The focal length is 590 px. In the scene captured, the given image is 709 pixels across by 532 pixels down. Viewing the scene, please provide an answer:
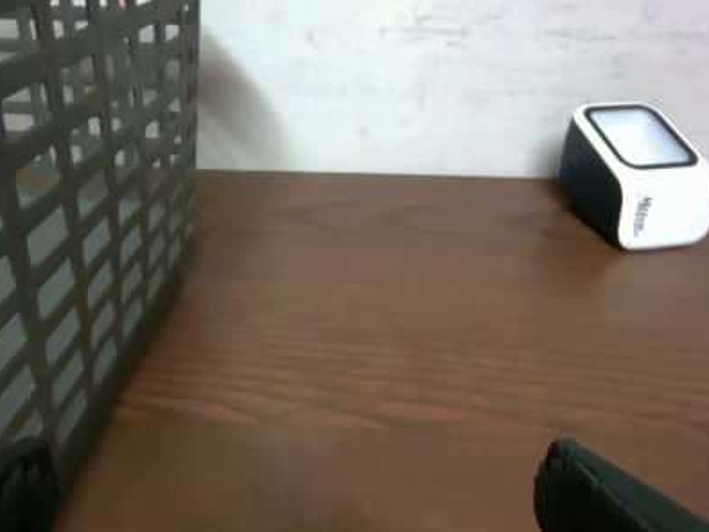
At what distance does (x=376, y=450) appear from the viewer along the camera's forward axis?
308 millimetres

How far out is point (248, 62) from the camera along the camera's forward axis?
559 millimetres

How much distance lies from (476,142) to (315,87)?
0.572 ft

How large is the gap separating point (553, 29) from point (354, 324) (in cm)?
35.4

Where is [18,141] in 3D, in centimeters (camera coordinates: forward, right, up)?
(17.3, -10.6, 3.9)

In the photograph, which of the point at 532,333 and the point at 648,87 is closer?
the point at 532,333

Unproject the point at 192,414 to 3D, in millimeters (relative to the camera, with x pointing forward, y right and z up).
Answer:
(318, -90, -82)

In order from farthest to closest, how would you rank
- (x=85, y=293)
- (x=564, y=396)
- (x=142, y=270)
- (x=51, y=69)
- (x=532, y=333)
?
(x=532, y=333), (x=564, y=396), (x=142, y=270), (x=85, y=293), (x=51, y=69)

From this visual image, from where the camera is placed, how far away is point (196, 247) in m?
0.472

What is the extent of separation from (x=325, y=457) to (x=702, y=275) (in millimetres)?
347

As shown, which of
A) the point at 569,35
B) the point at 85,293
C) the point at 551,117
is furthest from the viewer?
the point at 551,117

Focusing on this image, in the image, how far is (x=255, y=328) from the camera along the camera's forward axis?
1.271 ft

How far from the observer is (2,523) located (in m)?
0.075

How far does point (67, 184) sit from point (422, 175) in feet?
1.488

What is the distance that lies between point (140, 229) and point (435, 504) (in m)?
0.201

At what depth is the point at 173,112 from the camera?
1.069 feet

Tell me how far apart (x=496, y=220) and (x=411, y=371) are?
0.227 meters

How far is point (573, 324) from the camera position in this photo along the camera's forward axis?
16.26 inches

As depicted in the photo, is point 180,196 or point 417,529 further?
point 180,196

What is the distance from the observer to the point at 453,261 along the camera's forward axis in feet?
1.556

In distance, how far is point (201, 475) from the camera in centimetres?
28.5

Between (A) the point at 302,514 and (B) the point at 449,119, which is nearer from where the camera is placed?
(A) the point at 302,514

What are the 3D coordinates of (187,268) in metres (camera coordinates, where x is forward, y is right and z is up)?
(0.441, -0.130, -0.002)
